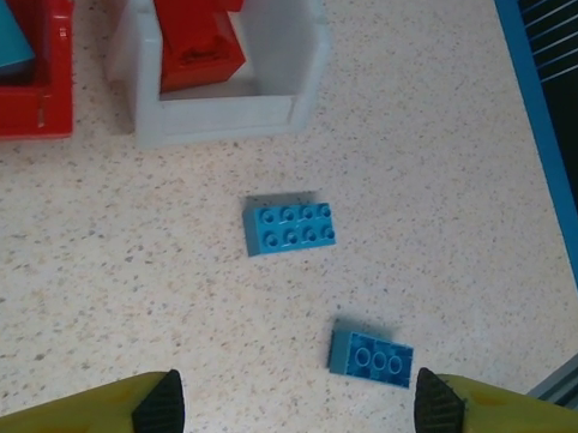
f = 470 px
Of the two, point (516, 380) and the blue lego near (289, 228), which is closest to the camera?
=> the blue lego near (289, 228)
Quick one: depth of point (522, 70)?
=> It's about 56.7 centimeters away.
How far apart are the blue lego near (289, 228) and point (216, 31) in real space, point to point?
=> That's roughly 13.5 centimeters.
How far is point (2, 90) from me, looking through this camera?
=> Roughly 22.4 centimeters from the viewpoint.
